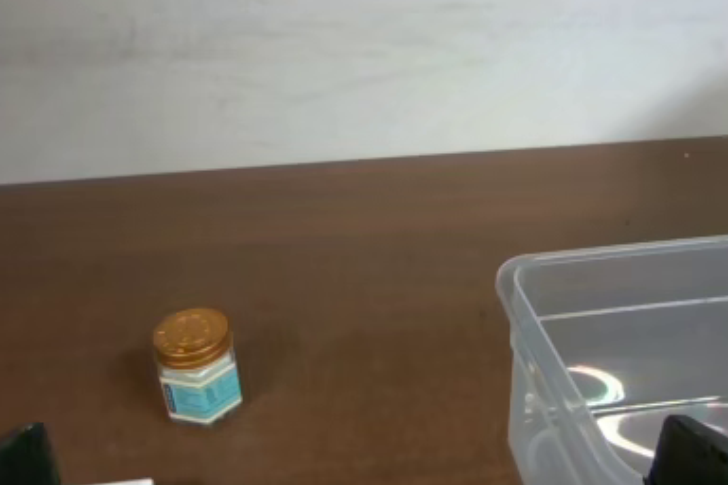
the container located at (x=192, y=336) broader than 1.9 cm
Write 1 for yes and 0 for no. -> 1
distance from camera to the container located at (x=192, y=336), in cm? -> Approximately 30.9 cm.
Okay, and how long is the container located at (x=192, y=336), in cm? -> Approximately 6.1 cm.
